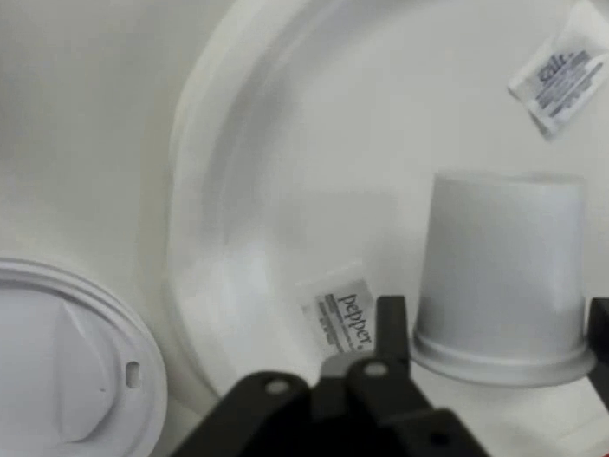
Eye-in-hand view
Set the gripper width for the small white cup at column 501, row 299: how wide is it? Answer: Roughly 4.1 centimeters.
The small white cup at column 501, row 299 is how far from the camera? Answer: Roughly 15.8 centimeters from the viewpoint.
